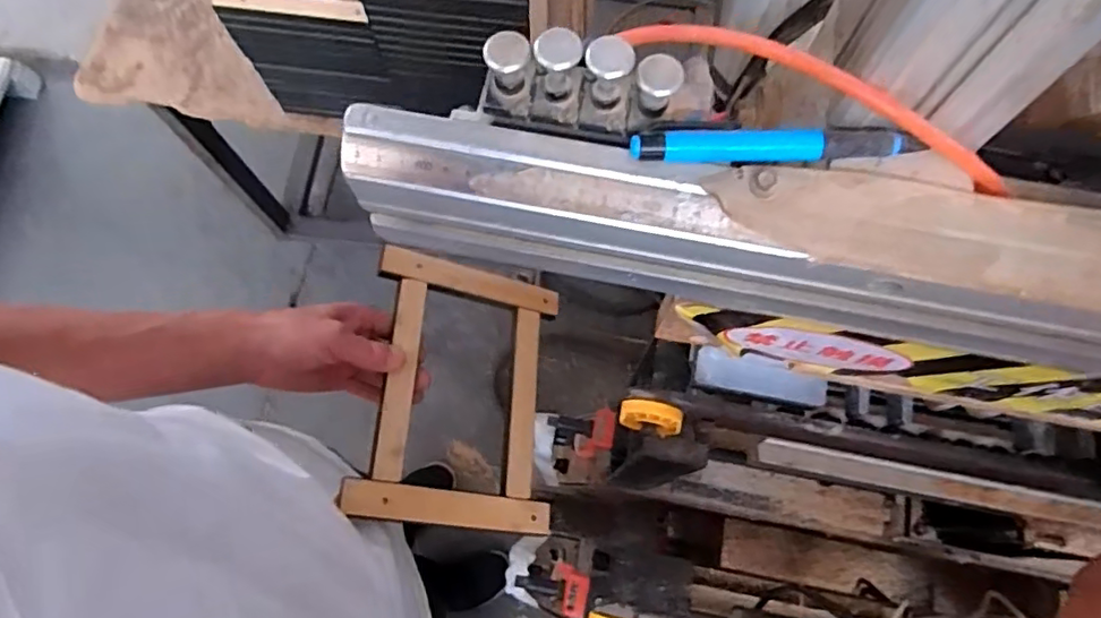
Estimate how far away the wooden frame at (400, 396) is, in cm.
59.2
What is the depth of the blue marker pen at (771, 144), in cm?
27.3
